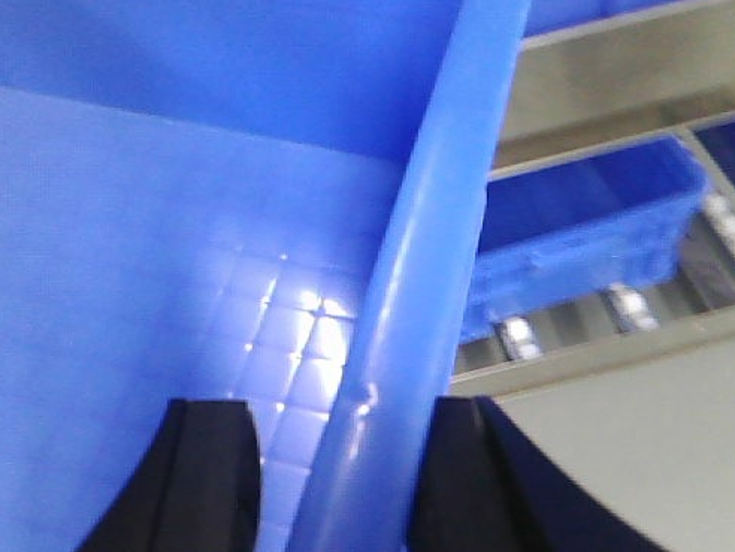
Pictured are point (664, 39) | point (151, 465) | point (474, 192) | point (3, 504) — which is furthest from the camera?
point (664, 39)

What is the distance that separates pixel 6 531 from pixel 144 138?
0.552 feet

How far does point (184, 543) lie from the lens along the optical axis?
0.080 m

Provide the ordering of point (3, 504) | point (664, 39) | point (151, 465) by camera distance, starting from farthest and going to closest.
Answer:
point (664, 39) → point (3, 504) → point (151, 465)

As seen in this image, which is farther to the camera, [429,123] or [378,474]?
[429,123]

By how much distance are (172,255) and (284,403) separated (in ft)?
0.286

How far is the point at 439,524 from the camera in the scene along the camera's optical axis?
89 mm

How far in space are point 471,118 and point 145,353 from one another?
19.7cm

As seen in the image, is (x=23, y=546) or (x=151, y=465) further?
(x=23, y=546)

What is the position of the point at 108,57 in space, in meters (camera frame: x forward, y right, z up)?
(0.313, -0.113, 0.095)

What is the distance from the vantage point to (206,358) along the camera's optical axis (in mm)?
295

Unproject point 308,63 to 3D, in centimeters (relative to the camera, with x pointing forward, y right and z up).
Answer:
(30.4, -2.5, 8.9)

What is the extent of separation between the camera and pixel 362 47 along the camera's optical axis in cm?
29.9

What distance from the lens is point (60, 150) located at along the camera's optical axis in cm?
33.2

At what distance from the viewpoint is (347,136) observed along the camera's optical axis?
0.307 meters

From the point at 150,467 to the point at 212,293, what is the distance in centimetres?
22.8

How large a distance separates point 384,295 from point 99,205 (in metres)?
0.254

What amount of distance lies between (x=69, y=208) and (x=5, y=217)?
0.096 feet

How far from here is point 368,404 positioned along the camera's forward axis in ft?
0.380

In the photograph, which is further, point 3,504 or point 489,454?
point 3,504

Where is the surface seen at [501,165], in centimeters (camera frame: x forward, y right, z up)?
(53.2, 9.5, 8.0)

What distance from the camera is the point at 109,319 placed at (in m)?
0.306

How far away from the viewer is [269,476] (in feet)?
1.005
